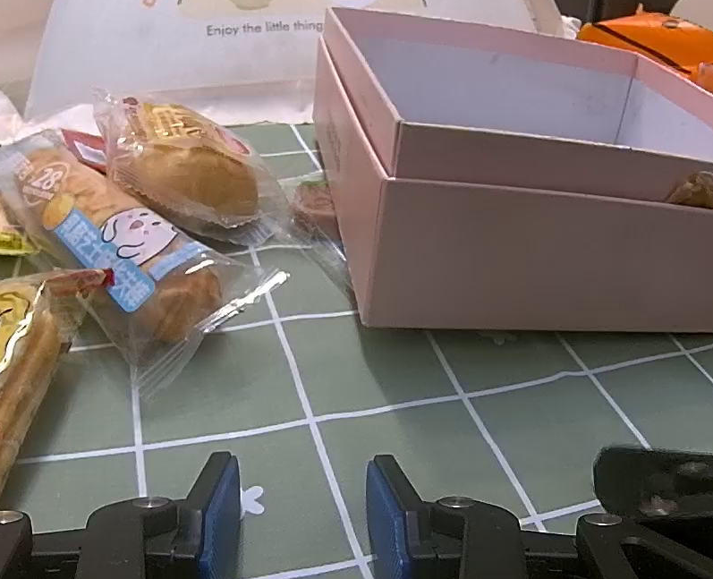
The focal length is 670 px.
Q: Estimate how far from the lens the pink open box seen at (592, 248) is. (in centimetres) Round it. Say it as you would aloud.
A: twenty-one centimetres
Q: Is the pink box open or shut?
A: It is open.
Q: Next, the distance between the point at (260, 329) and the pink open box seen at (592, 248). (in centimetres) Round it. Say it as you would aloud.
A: twelve centimetres
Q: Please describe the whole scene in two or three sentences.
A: A green surface with a white grid pattern holds several individually wrapped bread-like snacks on the left and a pink box on the right. A white item bearing printed text stands behind them, and an orange object is visible in the upper right corner. Two dark gripper jaws with blue inner faces extend into the view from the bottom.
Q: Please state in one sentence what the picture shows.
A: The picture shows a pink box and several plastic-wrapped baked goods on a green checked surface, with the dark jaws of a gripper in the foreground.
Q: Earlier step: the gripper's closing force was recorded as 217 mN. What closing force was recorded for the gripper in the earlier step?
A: 217 mN
